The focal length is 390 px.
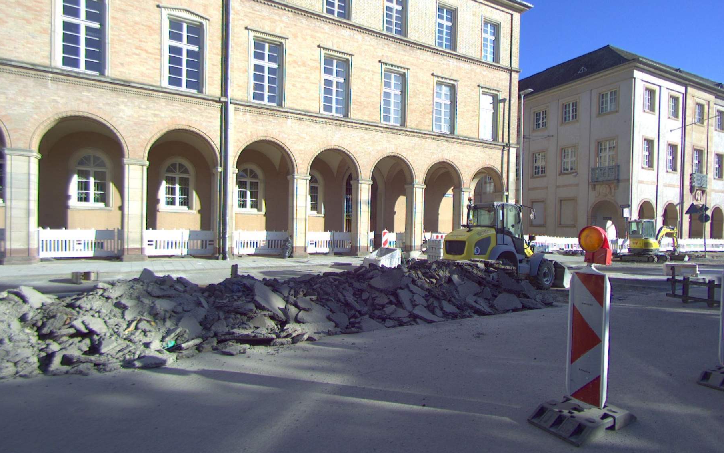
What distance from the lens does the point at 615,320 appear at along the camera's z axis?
654cm

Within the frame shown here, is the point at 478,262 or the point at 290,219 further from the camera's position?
the point at 290,219

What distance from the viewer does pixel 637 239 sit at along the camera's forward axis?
23.1 meters

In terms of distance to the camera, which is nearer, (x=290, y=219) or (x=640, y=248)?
(x=290, y=219)

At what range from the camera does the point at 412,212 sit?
1966 cm

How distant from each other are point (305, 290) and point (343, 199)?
15247mm

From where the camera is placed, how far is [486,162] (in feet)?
71.5

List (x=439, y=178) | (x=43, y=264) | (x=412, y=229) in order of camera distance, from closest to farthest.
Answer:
(x=43, y=264)
(x=412, y=229)
(x=439, y=178)

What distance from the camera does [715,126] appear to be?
114 feet

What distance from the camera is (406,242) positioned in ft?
65.1

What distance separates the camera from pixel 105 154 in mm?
15882

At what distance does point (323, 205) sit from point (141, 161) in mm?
9018

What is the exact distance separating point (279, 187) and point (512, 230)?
12097 millimetres

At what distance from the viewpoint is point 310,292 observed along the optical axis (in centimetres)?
644

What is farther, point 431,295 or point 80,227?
point 80,227

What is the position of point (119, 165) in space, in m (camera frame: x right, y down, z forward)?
(-9.91, -2.41, 16.13)

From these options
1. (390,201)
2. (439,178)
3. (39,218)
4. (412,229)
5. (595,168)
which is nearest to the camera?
(39,218)

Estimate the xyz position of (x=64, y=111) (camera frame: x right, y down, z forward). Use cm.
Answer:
(-958, -353, 1273)

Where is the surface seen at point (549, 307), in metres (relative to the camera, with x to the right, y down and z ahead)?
(3.54, 1.47, 7.41)

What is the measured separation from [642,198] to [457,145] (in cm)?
1880

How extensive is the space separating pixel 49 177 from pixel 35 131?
3.17 m

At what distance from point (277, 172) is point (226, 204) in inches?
183

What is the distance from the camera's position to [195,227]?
58.0 ft
